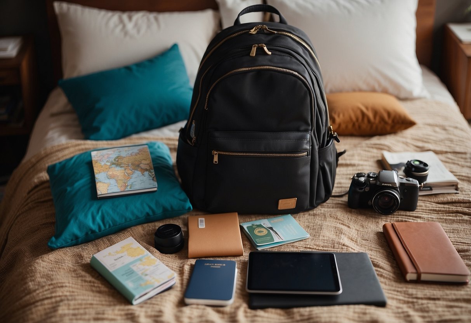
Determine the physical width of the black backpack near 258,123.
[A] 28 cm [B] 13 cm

[A] 28 cm

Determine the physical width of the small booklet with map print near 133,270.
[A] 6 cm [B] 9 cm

[B] 9 cm

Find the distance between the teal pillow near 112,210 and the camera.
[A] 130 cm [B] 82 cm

[A] 130 cm

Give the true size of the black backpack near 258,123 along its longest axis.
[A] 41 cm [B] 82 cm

[A] 41 cm

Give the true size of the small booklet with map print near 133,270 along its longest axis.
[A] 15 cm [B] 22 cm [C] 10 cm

[A] 15 cm

